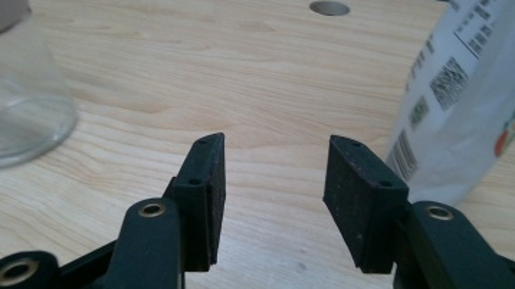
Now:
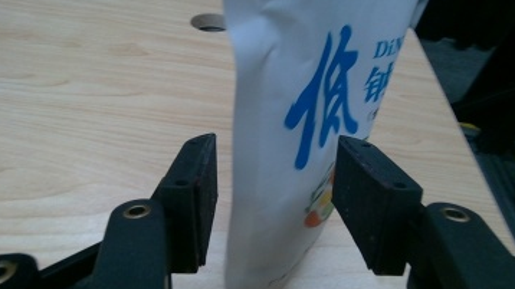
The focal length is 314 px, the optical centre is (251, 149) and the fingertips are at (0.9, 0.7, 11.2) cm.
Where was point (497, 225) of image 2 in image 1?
out of view
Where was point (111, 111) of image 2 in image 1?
[249, 72]
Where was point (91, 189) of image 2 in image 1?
[241, 129]
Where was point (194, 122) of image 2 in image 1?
[326, 87]
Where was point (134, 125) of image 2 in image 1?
[271, 84]
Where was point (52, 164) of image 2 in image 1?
[206, 107]
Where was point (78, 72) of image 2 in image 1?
[217, 41]
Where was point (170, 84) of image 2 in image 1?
[298, 54]
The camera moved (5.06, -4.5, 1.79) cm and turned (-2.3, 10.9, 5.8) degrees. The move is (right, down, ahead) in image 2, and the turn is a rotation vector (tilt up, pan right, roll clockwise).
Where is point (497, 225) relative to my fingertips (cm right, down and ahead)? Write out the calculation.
Match in image 1: out of view, so can't triangulate
Depth by eye ≈ 20.1 cm
Right of the camera ≈ 15.9 cm
Down from the camera ≈ 4.9 cm
From the fingertips = (right, down, depth) − fingertips = (15.9, 4.9, 20.1) − (0.9, 0.7, 11.2) = (15.0, 4.2, 8.9) cm
If I closed now, would that point be between the fingertips? no
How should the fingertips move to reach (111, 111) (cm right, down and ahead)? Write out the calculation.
Match in image 1: (249, 72)
Lens distortion: small
Corrected for the turn = (249, 72) rotated by (2.3, -10.9, -5.8) degrees = (179, 60)
Parallax in x = 179 − 111 = 68 px
Pixels from centre = 179 − 251 = -72 px
Depth = (focal length × move right − pixels from centre × move ahead) / parallax = (314 × 5.06 − (-72) × 1.79) / 68 = (1588.84 − (-128.88)) / 68 = 1717.72 / 68 = 25.3 cm
Right of the camera = (x − centre x) × depth / focal length = (111 − 251) × 25.3 / 314 = -11.3 cm
Down from the camera = (y − centre y) × depth / focal length = (111 − 149) × 25.3 / 314 = -3.1 cm
From the fingertips = (right, down, depth) − fingertips = (-11.3, -3.1, 25.3) − (0.9, 0.7, 11.2) = (-12.2, -3.8, 14.1) cm
If I closed now, would that point be between the fingertips? no
